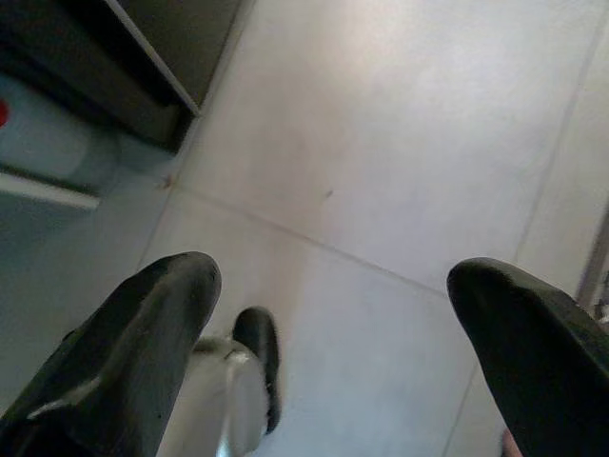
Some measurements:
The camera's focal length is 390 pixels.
Relative to the camera, the point at (297, 443) sits at a depth of 61.1 centimetres.
The point at (428, 304) sits 61.9 centimetres from the camera.
The depth of the point at (246, 32) is 60.7 centimetres.
Along the camera's viewing axis, the point at (278, 439) is 60.7 centimetres out.
As far as I can tell, the point at (371, 200) is 61.1 centimetres from the camera.
The camera is separated from the point at (197, 210) by 60.4 centimetres.
